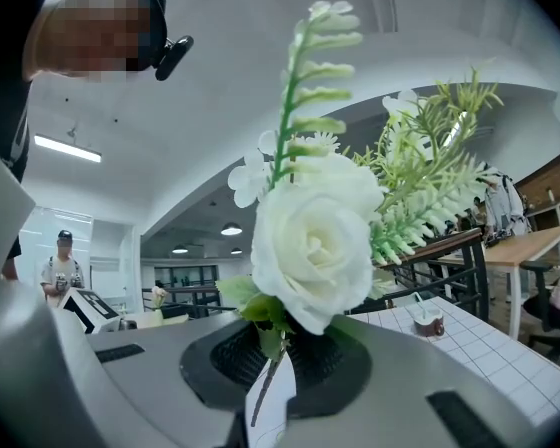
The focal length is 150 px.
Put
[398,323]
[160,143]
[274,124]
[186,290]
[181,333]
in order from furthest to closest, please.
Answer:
[160,143]
[186,290]
[274,124]
[398,323]
[181,333]

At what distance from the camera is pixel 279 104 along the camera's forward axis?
1298 millimetres

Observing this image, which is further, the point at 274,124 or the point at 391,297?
the point at 274,124

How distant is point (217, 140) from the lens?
5.312 ft

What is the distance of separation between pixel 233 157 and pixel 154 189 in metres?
2.190

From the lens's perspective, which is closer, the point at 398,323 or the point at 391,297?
the point at 398,323

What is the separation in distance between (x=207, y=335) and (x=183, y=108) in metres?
2.468

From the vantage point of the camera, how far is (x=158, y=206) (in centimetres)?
226.4

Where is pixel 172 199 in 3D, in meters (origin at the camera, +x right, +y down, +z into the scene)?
(-1.620, -0.371, 1.996)

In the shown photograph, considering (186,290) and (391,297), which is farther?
(186,290)

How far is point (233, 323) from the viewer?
0.070 m

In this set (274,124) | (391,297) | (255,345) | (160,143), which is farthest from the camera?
(160,143)

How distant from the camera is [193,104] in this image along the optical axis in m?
1.497

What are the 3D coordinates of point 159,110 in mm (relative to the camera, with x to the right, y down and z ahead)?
(-1590, -1495, 1400)

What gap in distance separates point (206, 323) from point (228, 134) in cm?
190.6

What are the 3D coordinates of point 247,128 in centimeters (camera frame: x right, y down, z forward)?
(-34.3, -100.3, 141.9)

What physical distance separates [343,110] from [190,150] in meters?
2.004

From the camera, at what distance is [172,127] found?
66.72 inches

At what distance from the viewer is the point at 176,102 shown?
1398mm

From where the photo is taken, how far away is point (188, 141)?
6.120 feet

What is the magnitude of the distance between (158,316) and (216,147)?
1.770 metres

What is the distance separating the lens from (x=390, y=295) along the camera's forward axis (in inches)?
28.46

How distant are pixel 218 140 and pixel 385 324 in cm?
214.9
